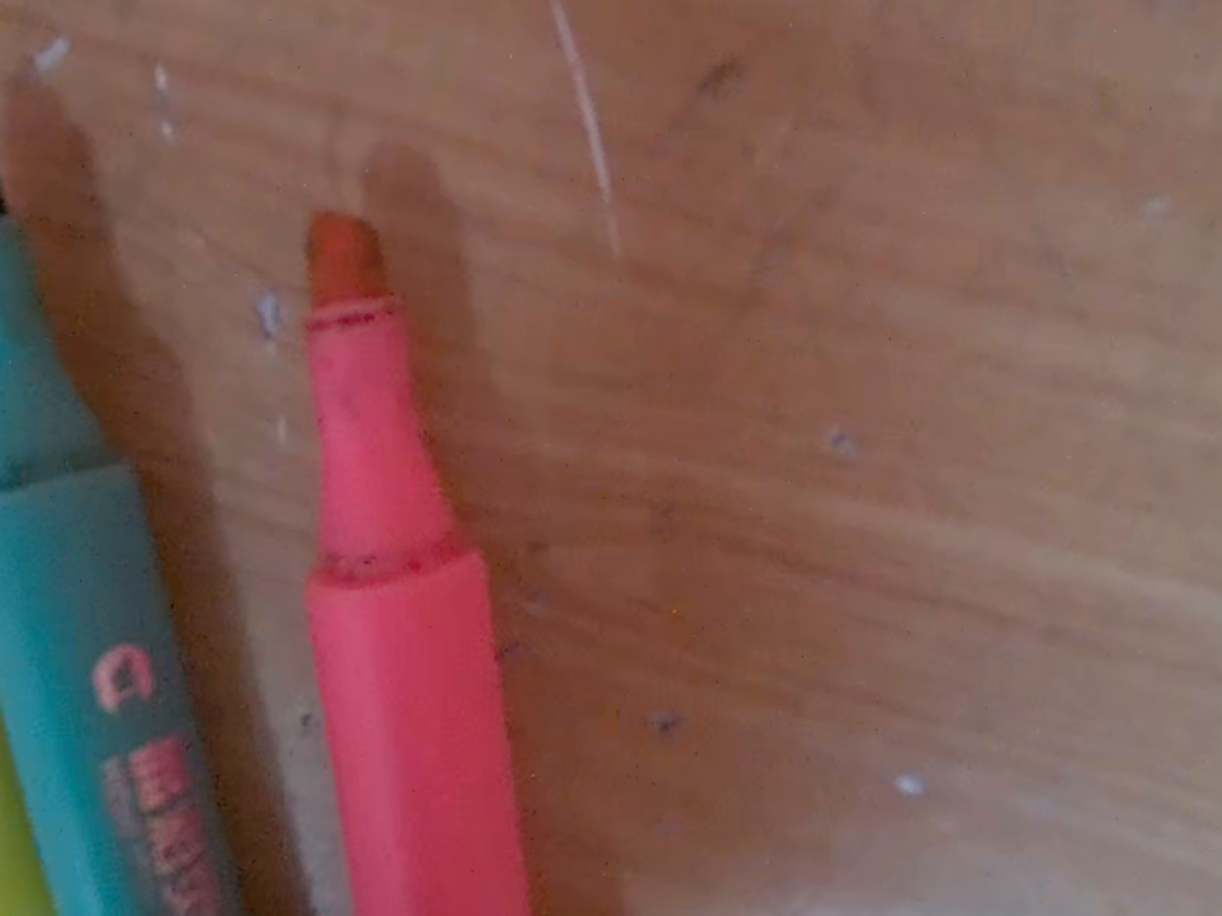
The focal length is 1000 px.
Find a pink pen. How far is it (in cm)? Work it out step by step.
Position in the image: (400, 606)
Opposite edges: (347, 859), (518, 836)
Apparent span = √((518 − 347)² + (859 − 836)²) = 173 px
Physical span ≈ 1.4 cm
Depth = focal length × physical span / apparent span = 1000 × 1.4 / 173 = 8.1 cm
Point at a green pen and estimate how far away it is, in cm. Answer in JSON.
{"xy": [54, 544], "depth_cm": 8.0}
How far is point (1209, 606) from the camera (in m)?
0.081
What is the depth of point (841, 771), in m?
0.088
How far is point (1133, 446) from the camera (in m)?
0.080
